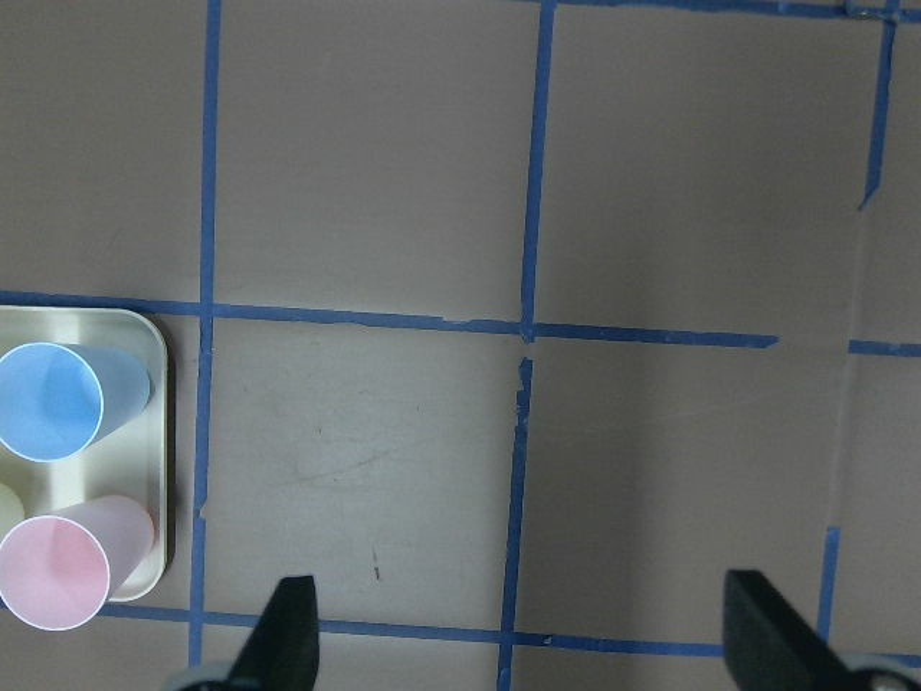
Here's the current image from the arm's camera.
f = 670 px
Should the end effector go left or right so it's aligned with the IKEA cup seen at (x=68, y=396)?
Left.
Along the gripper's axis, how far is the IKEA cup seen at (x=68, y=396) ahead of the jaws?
12.6 inches.
